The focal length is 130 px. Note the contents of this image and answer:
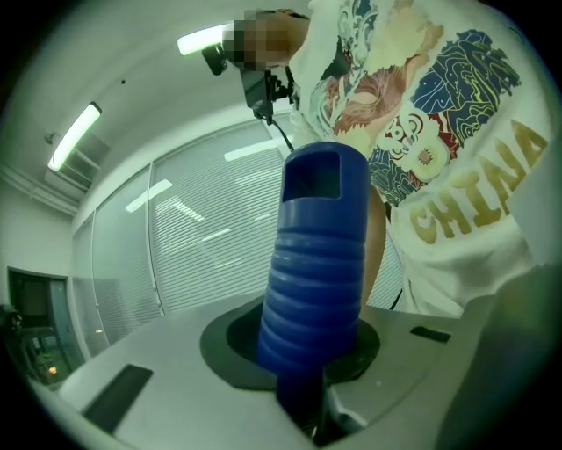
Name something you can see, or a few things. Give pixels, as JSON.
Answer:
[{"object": "ribbed blue grip", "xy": [316, 264]}]

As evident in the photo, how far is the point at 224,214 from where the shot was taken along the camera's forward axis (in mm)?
892

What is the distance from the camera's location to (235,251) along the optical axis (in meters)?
0.830

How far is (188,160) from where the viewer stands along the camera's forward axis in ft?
3.341

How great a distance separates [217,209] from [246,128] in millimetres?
887

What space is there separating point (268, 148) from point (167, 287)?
4.541ft

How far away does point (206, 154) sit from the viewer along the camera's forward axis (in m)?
1.035

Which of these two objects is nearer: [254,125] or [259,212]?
[259,212]

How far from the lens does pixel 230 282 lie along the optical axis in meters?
0.778

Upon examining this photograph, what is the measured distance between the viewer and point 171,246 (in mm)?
820

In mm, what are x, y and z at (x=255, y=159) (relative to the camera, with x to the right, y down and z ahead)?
(-223, -550, 1019)

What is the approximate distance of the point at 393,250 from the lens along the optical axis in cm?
85.7

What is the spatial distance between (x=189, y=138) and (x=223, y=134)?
0.389 m

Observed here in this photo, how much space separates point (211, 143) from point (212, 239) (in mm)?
941

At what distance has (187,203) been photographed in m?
0.909

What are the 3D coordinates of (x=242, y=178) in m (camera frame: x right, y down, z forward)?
(-0.310, -0.363, 0.969)

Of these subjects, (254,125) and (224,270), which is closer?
(224,270)

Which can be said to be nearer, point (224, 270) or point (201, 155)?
point (224, 270)
